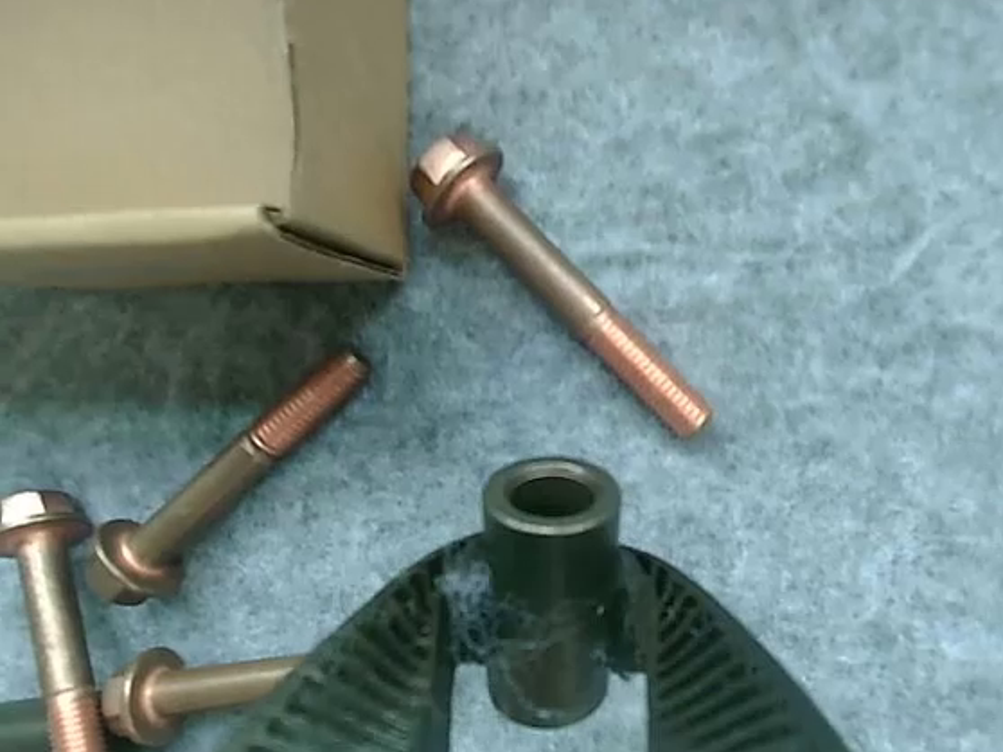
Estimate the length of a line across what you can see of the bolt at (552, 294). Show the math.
Actual size ≈ 6.5 cm
Opposite edges: (431, 148), (645, 405)
Size in the image = sqrt((645 - 431)^2 + (405 - 148)^2) = 334 px
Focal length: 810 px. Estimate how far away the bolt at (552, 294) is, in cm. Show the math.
Depth = focal length * actual size / size in the image = 810 * 6.5 / 334 = 15.8 cm
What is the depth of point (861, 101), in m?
0.15
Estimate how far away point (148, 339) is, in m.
0.18
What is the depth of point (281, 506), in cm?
18.0
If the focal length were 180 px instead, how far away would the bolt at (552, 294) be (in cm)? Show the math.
Depth = focal length * actual size / size in the image = 180 * 6.5 / 334 = 3.5 cm
